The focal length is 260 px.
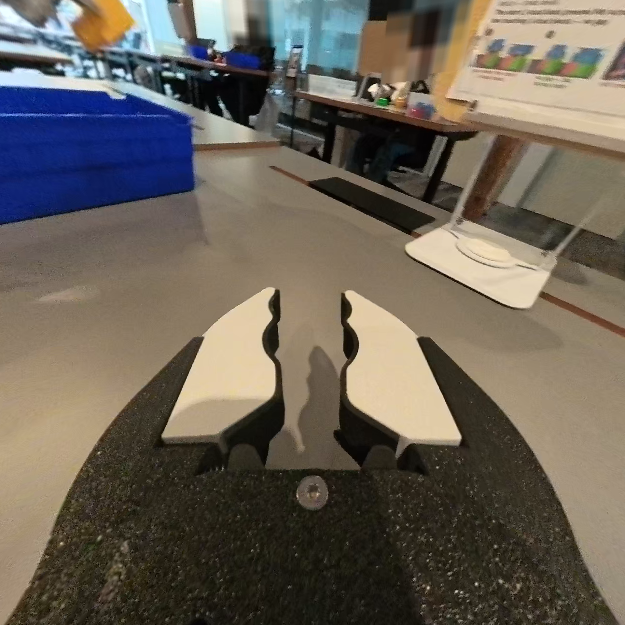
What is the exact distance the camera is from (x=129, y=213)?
1.170ft

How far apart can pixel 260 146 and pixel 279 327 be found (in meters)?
0.688

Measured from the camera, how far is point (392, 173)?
348.9cm

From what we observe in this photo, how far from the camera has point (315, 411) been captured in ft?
0.601

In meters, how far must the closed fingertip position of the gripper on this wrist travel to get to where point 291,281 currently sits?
0.151

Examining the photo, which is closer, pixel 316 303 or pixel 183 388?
pixel 183 388

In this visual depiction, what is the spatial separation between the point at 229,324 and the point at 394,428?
6.7cm

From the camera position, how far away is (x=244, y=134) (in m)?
0.763

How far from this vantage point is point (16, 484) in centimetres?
13.4

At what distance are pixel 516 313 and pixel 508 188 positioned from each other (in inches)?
144.02

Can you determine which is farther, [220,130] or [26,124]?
[220,130]

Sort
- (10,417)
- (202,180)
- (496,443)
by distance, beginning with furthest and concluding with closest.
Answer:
1. (202,180)
2. (10,417)
3. (496,443)

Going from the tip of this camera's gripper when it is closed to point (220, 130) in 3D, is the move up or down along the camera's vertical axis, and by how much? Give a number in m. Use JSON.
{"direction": "up", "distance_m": 0.525}

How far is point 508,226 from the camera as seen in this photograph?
2.538 m

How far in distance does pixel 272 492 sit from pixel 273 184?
552 millimetres

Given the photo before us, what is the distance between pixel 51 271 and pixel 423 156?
2.455 m

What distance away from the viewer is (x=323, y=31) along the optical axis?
12.935 ft

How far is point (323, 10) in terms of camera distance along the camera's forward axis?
12.561ft

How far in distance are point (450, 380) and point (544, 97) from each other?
39.1 centimetres

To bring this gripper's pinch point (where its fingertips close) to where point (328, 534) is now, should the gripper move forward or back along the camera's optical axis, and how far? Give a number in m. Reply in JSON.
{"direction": "back", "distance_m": 0.100}

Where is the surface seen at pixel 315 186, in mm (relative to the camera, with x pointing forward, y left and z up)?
(544, -6, 261)

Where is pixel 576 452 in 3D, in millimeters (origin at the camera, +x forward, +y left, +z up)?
(184, -185, -99)

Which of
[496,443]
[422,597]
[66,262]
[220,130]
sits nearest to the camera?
[422,597]

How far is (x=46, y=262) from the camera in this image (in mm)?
263

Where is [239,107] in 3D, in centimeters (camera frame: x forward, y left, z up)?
(290.1, 81.2, 226.3)

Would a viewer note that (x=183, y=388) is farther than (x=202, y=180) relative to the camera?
No

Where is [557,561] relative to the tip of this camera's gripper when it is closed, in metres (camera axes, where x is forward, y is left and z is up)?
(-0.099, -0.041, -0.052)
